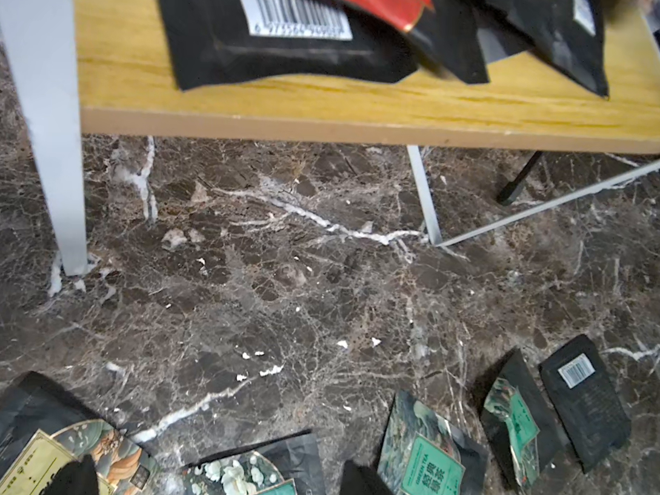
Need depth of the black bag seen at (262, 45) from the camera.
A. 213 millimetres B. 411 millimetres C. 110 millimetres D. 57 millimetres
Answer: C. 110 millimetres
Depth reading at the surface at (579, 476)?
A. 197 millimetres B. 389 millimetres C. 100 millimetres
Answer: B. 389 millimetres
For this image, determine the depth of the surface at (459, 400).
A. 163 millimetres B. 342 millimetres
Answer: B. 342 millimetres
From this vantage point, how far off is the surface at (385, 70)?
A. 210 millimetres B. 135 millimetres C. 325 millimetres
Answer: B. 135 millimetres
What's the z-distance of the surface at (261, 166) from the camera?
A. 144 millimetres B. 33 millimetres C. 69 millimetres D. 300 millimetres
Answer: D. 300 millimetres
